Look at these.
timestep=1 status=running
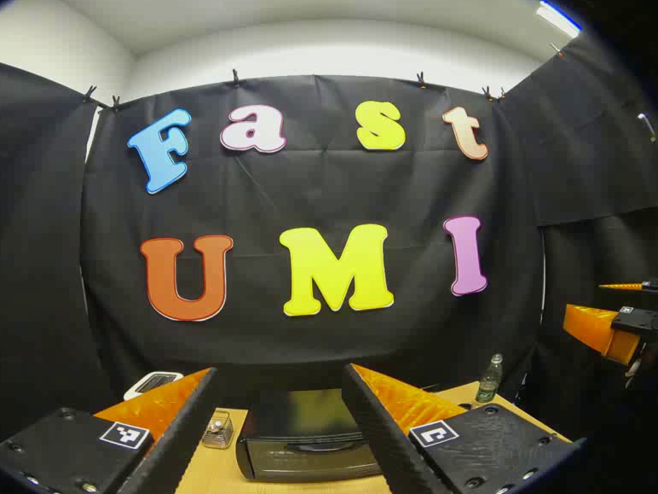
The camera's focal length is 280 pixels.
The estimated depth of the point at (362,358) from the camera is 703 mm.
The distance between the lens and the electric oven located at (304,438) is 325 mm.
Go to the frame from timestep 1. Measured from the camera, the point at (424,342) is 736 mm away.
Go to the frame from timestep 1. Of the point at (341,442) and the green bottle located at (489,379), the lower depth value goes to the point at (341,442).
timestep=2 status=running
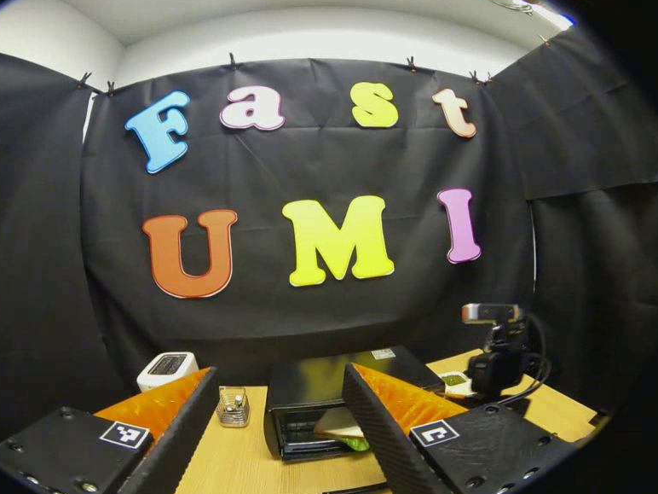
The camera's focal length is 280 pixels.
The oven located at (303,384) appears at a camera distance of 429 mm.
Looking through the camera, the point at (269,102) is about 779 mm away.
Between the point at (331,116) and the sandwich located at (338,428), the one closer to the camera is the sandwich located at (338,428).
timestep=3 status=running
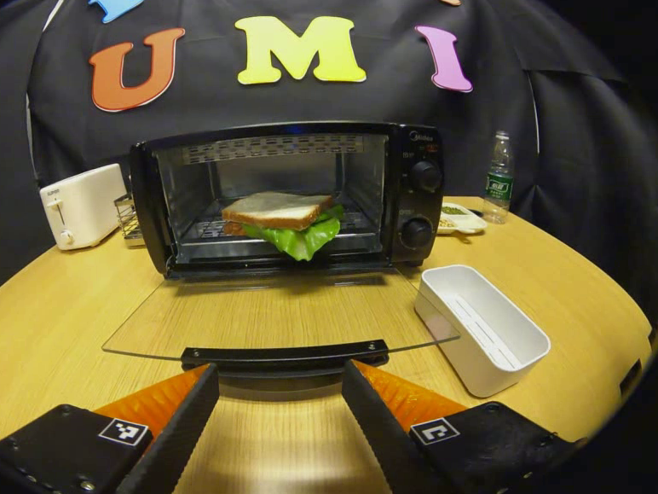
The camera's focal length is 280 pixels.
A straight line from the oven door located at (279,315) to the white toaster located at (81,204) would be 419 mm long.
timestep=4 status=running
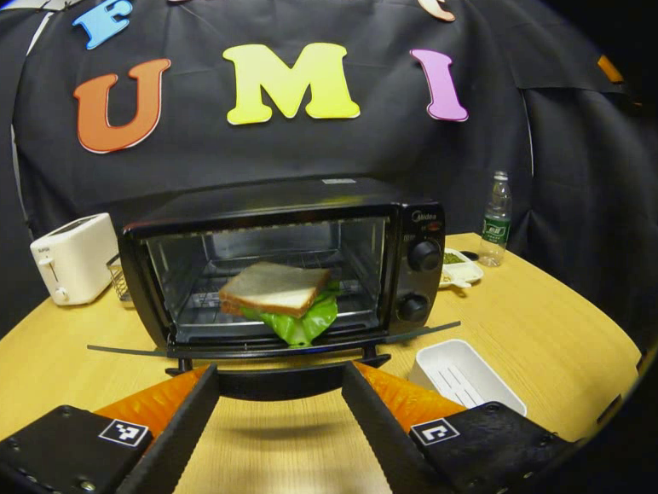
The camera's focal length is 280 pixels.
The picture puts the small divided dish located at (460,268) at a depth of 454 mm.
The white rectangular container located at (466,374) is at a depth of 231 mm.
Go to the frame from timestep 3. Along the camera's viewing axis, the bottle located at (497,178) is 437 mm out.
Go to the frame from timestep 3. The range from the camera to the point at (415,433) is 67 mm.
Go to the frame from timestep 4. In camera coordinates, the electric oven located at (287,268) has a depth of 329 mm.
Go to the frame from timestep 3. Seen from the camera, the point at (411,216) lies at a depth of 279 mm.
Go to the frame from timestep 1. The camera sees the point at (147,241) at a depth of 676 mm.
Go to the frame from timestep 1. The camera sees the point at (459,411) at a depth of 81 mm.
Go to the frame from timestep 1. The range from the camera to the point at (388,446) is 72 mm.
